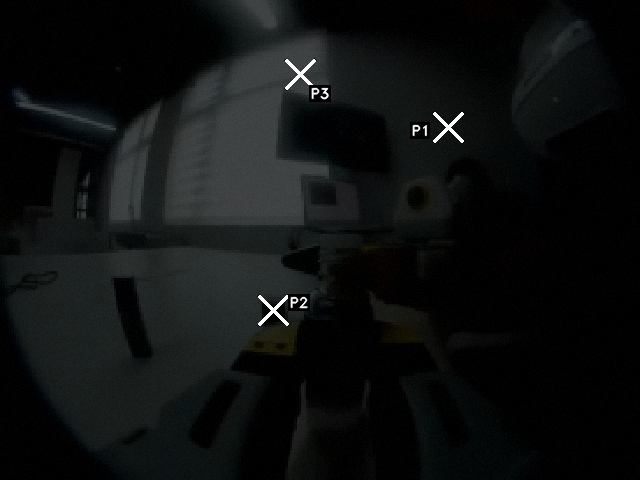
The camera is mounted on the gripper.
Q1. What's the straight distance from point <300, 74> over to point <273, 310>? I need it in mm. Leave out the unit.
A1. 1822

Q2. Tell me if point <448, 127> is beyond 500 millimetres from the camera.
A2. yes

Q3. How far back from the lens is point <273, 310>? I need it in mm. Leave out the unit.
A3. 251

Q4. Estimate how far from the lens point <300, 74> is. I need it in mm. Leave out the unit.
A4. 1398

